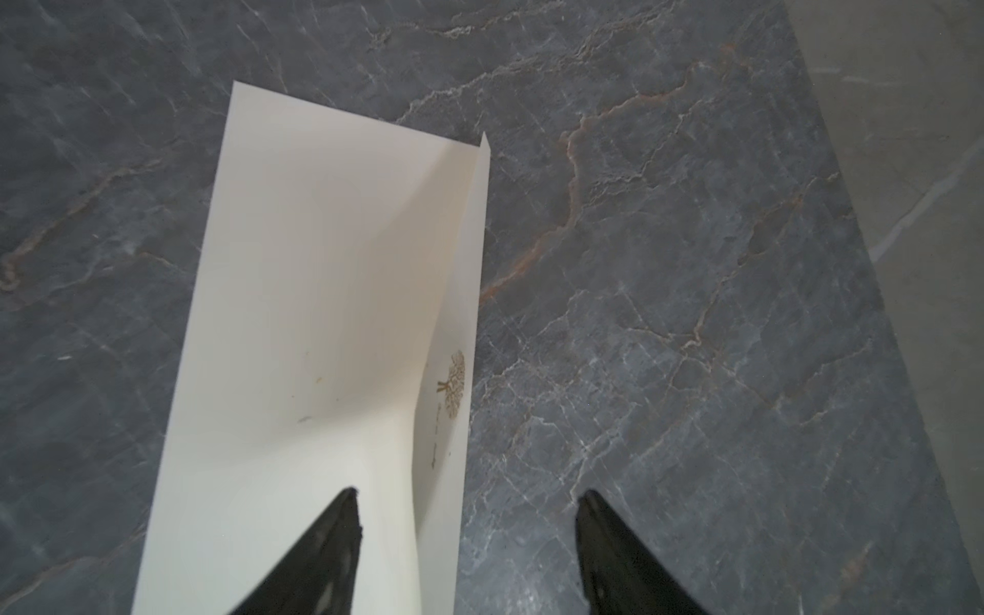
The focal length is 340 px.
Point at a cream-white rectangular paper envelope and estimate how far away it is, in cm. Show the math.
Pixel: (333, 316)
Edges: (183, 348), (469, 400)
Apparent size = √((469 − 183)² + (400 − 348)²) = 291 px
True size ≈ 11.0 cm
Distance = focal length × true size / apparent size = 340 × 11.0 / 291 = 12.9 cm
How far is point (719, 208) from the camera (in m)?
0.20
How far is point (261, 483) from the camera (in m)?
0.13
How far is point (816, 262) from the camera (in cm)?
22.1
